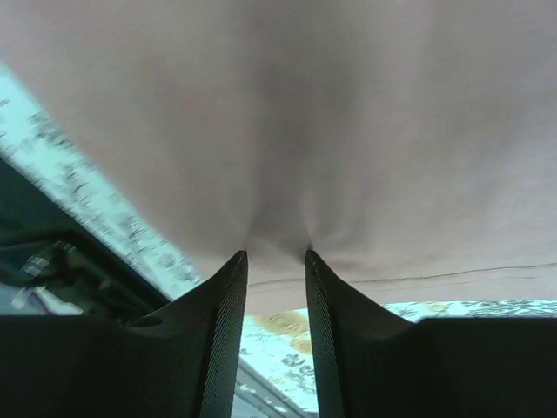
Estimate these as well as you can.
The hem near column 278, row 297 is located 4.7 cm from the end effector's fingertips.
